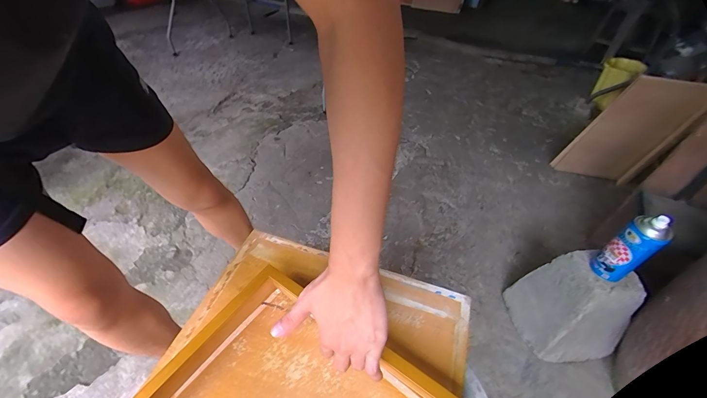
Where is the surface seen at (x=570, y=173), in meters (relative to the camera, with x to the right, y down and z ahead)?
(1.006, -0.118, 1.428)

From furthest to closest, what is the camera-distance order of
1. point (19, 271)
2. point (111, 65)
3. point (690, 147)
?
point (690, 147) > point (111, 65) > point (19, 271)

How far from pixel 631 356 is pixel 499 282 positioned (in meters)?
0.377

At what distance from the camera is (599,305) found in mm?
691

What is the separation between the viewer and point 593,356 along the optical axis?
0.850 metres

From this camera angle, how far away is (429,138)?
5.575ft

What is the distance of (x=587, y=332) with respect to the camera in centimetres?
76.8

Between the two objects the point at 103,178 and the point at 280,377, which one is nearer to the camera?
the point at 280,377

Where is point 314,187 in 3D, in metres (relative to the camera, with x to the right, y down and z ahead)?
(-0.165, -0.051, 1.321)

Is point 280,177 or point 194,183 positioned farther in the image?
point 280,177

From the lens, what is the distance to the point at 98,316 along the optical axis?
1.516 ft

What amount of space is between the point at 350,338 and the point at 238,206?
54.4cm

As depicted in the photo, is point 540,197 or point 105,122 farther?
point 540,197

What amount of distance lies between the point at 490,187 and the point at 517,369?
28.87 inches

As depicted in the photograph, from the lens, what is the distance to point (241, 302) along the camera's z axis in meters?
0.454

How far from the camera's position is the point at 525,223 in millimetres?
1218

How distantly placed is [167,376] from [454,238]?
972 mm

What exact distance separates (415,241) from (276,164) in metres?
0.748

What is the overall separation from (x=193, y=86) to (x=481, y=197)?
185.7cm

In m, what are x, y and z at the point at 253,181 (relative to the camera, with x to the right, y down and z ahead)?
(-0.446, -0.079, 1.377)

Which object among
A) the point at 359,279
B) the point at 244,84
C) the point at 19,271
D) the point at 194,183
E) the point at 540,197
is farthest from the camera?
the point at 244,84

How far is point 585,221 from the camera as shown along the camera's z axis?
1.185m

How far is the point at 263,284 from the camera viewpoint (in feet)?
1.482
